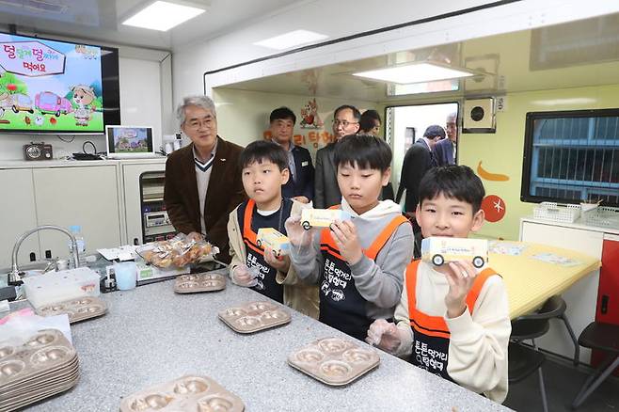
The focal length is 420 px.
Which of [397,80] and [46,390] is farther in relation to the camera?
[397,80]

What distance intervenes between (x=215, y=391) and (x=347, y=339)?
0.48 metres

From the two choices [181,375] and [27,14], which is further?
[27,14]

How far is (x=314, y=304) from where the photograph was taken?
6.57 ft

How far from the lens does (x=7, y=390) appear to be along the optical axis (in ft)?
3.33

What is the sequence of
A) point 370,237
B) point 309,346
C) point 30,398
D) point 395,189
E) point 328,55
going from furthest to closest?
1. point 395,189
2. point 328,55
3. point 370,237
4. point 309,346
5. point 30,398

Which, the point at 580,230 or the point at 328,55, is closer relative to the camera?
the point at 328,55

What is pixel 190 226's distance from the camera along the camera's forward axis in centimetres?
271

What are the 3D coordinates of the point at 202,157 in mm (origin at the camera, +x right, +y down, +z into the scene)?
(-710, -322, 2770)

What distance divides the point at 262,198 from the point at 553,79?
2.58 metres

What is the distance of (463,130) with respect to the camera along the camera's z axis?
169 inches

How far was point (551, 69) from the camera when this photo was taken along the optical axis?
2723mm

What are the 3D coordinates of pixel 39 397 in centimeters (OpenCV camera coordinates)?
(-70, 49, 108)

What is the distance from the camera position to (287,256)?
180cm

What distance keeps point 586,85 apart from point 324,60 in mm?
2335

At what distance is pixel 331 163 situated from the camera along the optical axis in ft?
11.8

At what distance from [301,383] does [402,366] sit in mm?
306

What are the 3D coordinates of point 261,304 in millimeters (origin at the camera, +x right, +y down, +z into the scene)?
(-189, 384, 1629)

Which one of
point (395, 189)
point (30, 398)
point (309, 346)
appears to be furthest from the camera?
point (395, 189)

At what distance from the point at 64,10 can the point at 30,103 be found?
39.8 inches

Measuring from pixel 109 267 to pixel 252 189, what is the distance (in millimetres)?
820

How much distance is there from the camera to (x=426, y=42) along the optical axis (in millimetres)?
2066

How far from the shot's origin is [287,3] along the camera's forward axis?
9.11ft
